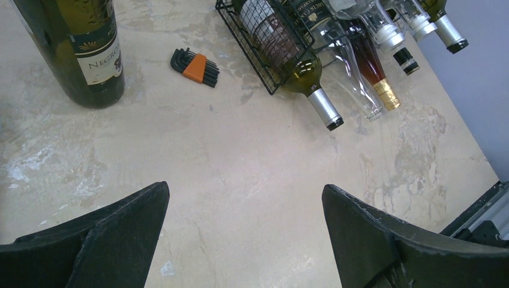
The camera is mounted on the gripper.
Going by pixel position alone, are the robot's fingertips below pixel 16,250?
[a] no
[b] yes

[a]

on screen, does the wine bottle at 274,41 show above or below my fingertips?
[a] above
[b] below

[a]

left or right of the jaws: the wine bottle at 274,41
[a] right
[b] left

[a]

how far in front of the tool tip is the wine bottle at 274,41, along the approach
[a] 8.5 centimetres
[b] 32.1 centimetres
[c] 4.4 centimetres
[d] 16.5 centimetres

[b]

